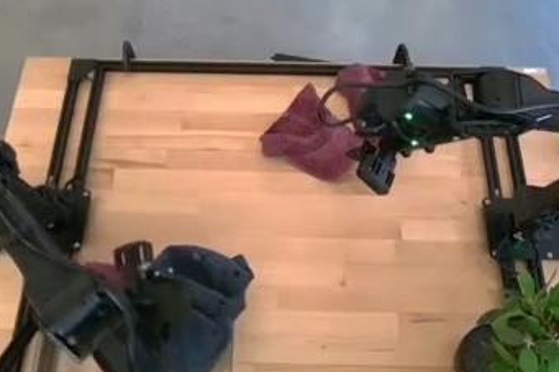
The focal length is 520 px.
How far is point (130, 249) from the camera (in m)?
0.72
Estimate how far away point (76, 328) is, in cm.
54.8
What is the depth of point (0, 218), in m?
0.58
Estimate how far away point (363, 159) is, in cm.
71.8
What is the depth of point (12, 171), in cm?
66.0
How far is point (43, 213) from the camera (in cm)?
89.8
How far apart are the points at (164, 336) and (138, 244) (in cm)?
13.0
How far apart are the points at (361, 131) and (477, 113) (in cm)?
23.6
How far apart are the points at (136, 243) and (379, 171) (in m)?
0.35
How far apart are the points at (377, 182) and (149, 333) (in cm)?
37.2
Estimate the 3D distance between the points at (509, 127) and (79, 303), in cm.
51.4
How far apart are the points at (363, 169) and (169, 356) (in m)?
0.36
